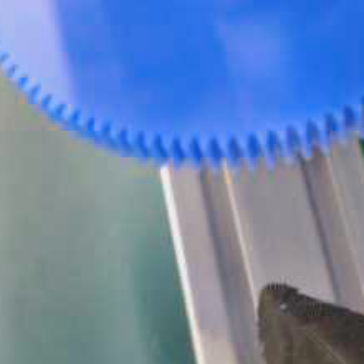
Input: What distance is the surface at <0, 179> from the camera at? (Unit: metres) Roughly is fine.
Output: 0.36 m
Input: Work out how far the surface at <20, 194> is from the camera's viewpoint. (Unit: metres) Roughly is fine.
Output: 0.35 m
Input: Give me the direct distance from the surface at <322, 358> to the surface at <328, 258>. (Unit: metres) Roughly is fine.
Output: 0.19 m
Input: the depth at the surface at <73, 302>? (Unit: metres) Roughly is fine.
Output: 0.33 m
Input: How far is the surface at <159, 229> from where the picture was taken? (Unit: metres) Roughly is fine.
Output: 0.34 m
